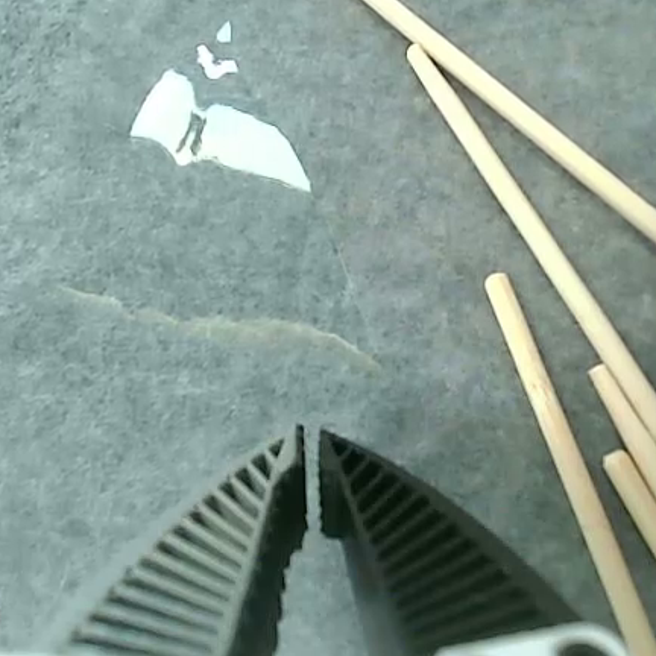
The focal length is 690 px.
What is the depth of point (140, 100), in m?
0.177
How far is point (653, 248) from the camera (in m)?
0.152
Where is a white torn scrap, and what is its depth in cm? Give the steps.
Position in the image: (222, 135)
Edges: (144, 100), (308, 191)
Size in pixels = √((308 − 144)² + (191 − 100)²) = 188 px
Actual size ≈ 5.0 cm
Depth = focal length × actual size / size in pixels = 690 × 5.0 / 188 = 18.4 cm
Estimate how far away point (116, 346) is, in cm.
16.1
